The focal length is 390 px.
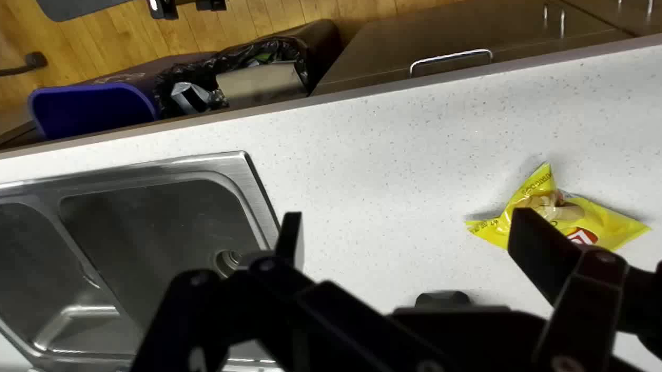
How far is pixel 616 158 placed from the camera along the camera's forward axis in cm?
41.1

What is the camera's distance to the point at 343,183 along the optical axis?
1.661 feet

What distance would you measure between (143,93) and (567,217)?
0.97 m

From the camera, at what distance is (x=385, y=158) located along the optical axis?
474 mm

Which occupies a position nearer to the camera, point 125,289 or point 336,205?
point 336,205

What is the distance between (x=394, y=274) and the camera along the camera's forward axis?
0.57 m

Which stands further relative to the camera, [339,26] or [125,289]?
[339,26]

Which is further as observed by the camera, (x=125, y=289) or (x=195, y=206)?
(x=125, y=289)

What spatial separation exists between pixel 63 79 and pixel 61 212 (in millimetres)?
1425

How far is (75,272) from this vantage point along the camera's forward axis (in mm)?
900

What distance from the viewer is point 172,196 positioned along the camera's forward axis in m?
0.66

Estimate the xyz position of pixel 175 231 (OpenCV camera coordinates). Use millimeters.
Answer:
(-290, 84, 726)

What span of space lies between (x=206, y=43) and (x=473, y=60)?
4.217 ft

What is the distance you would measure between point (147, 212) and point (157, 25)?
1.12 m

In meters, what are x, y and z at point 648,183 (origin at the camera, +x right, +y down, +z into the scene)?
(0.345, -0.003, 0.418)

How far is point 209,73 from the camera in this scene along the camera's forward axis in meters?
1.03

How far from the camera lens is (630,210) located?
438 mm

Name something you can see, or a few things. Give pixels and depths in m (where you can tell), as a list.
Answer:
- sink (242, 178): 0.539 m
- bowl (443, 298)
